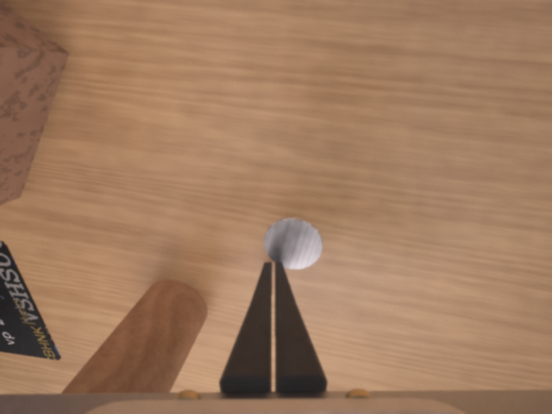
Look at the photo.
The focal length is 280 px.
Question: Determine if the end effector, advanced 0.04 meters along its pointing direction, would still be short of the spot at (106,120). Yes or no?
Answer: No

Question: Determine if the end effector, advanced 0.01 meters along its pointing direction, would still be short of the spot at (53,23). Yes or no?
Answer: Yes

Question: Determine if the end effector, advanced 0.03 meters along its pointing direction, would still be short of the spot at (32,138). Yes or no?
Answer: No

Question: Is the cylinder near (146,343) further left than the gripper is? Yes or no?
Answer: Yes

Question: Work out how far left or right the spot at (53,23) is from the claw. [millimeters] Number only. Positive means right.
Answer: -73

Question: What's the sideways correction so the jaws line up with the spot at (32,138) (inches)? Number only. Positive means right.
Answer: -3.6

